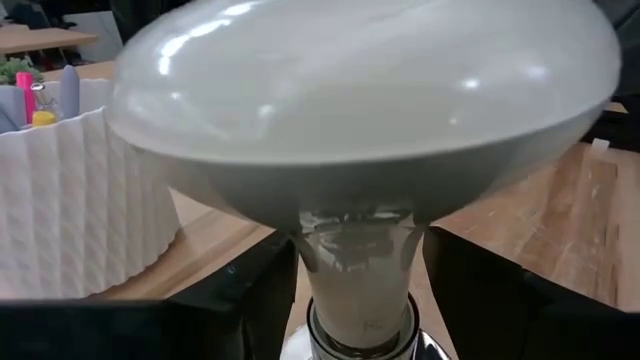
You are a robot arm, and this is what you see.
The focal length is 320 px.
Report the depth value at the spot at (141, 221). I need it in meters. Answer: 0.222 m.
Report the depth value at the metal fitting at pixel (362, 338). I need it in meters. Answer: 0.113 m.
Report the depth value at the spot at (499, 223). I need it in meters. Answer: 0.271 m.
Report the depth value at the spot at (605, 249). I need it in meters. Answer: 0.242 m.
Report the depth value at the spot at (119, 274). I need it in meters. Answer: 0.220 m.
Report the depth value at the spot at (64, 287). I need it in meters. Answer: 0.205 m.
